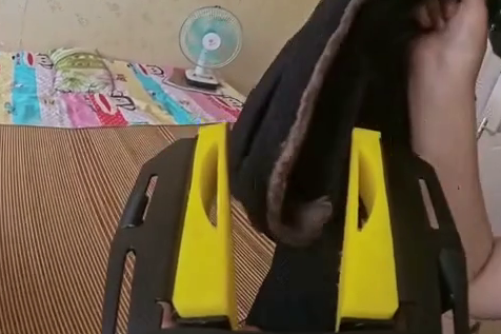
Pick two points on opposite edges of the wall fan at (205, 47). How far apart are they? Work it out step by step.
Actual size ≈ 38.1 cm
Edge pixels: (181, 47), (240, 47)
Size in the image = 240 - 181 = 59 px
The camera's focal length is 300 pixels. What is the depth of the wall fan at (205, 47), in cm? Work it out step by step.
Depth = focal length · actual size / size in the image = 300 · 38.1 / 59 = 193.7 cm
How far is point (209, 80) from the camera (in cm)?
194.3
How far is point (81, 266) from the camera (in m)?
0.528
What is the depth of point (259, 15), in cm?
232.7
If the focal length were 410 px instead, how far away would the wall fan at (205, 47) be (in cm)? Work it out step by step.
Depth = focal length · actual size / size in the image = 410 · 38.1 / 59 = 264.8 cm
